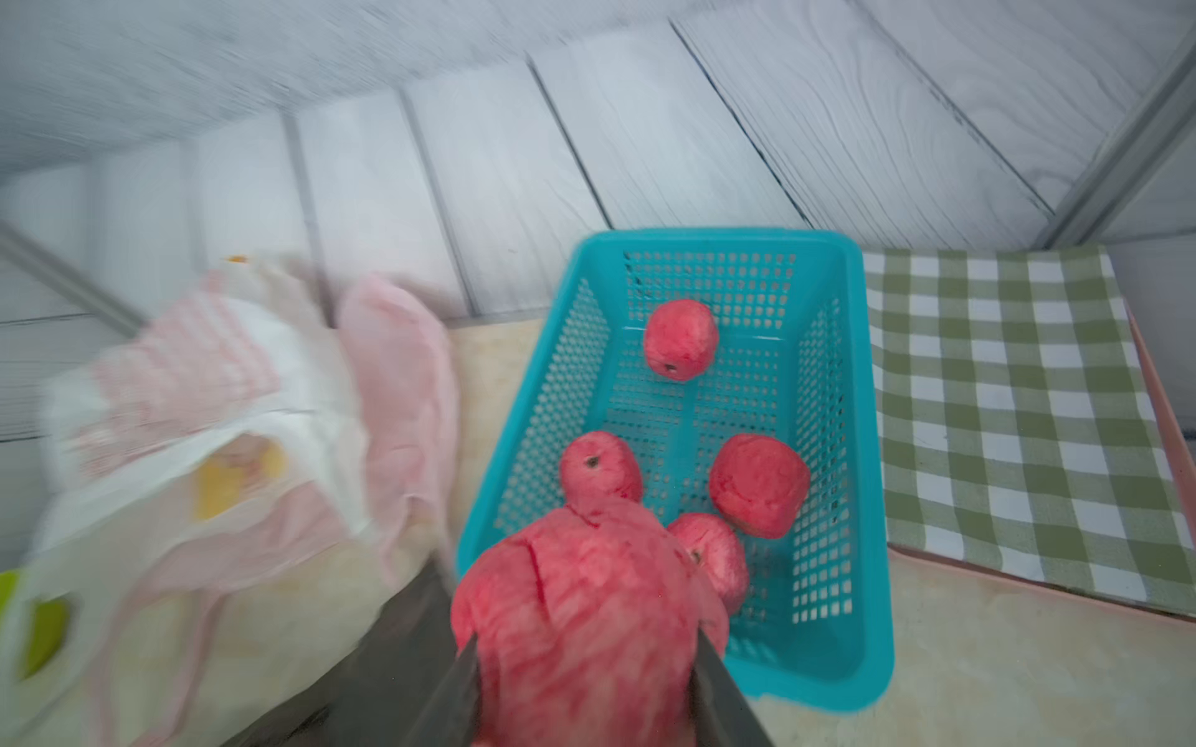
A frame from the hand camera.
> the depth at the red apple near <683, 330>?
37.5 cm
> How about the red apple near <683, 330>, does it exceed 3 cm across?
yes
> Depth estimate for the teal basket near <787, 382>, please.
40.5 cm
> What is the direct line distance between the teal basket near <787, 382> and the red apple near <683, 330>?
12.0 cm
